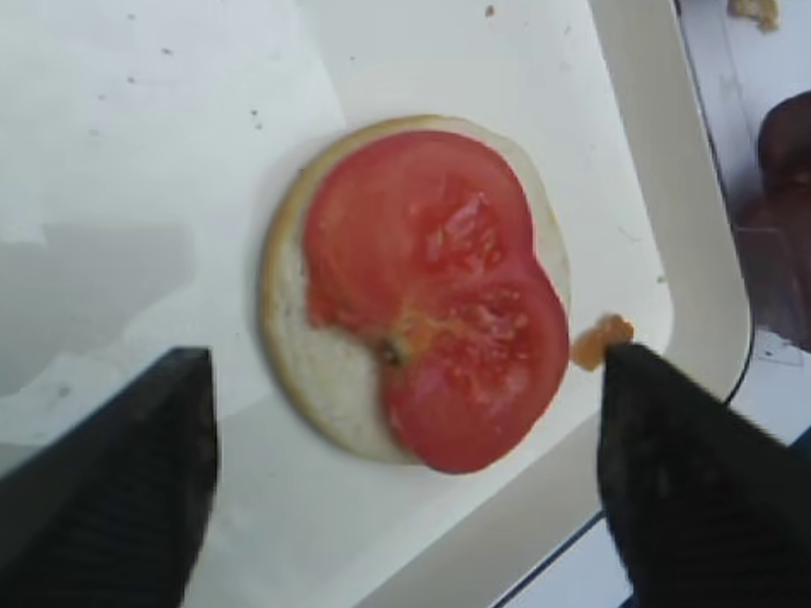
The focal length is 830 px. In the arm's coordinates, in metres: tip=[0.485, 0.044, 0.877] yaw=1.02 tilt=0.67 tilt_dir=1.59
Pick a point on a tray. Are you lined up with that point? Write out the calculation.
Tray: at (116, 36)
Going straight down, the gripper lands at: (190, 322)
Error right in the picture ≈ -0.016 m
Error up in the picture ≈ 0.064 m
Picture right, in the arm's axes = (cos(yaw), sin(yaw)) = (cos(1.02), sin(1.02)) = (0.523, 0.852)
Picture up, in the arm's axes = (-sin(yaw), cos(yaw)) = (-0.852, 0.523)
Move = error right · picture right + error up · picture up = -0.016 · (0.523, 0.852) + 0.064 · (-0.852, 0.523) = (-0.063, 0.020) m
New position = tip + move = (0.485, 0.044) + (-0.063, 0.020) = (0.422, 0.064) m
Distance to move = √((-0.063)² + 0.020²) = 0.066 m
Lined up (within 0.02 m)? 0.066 ≥ 0.02, so no
